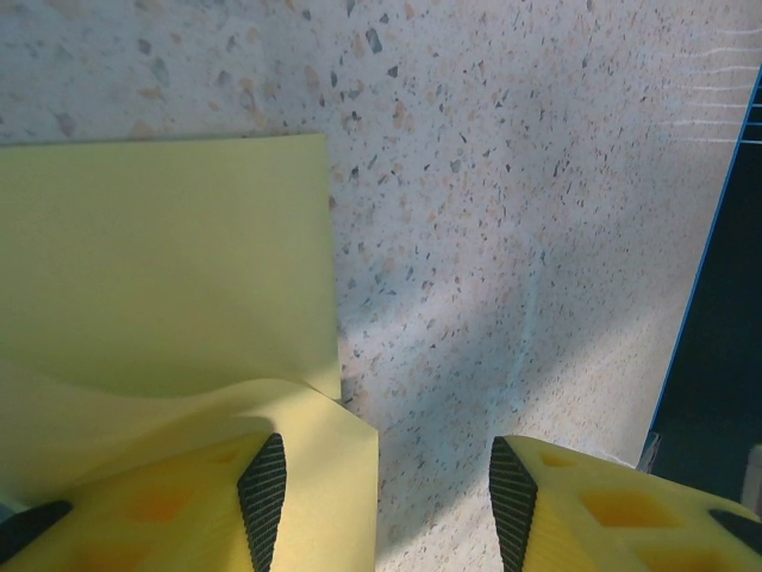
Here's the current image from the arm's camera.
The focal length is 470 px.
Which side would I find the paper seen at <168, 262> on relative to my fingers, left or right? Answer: Should be left.
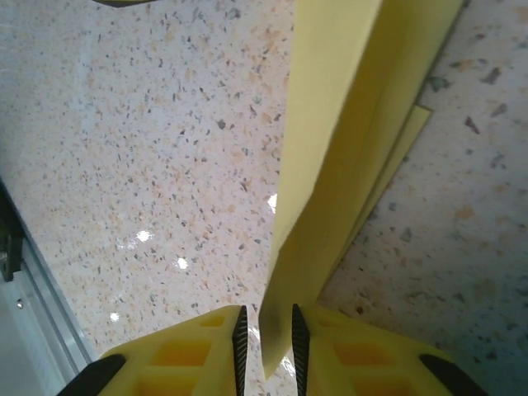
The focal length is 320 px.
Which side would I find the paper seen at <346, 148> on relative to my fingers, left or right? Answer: Should be right.
